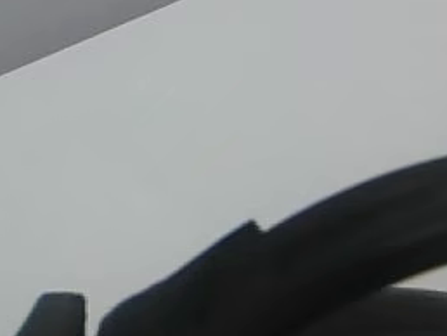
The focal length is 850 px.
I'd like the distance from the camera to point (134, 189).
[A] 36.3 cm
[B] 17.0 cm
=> [A] 36.3 cm
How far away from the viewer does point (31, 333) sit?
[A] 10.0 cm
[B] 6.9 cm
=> [A] 10.0 cm
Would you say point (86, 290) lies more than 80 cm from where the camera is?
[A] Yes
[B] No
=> [B] No
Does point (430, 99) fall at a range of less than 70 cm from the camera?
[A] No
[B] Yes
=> [B] Yes
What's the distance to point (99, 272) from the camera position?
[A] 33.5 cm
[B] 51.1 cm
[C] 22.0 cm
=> [A] 33.5 cm
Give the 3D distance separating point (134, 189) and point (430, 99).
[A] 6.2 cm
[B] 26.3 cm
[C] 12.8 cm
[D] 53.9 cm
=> [C] 12.8 cm
